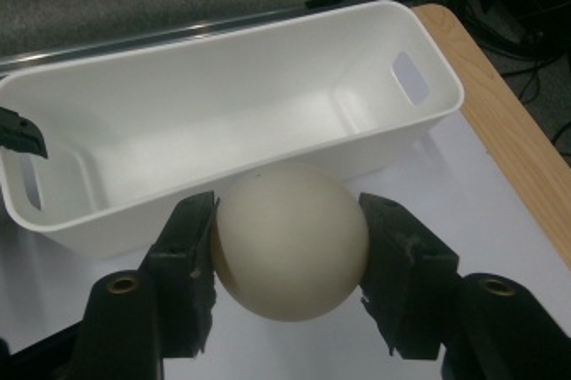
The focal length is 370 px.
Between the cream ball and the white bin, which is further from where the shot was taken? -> the white bin
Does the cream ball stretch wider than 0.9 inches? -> yes
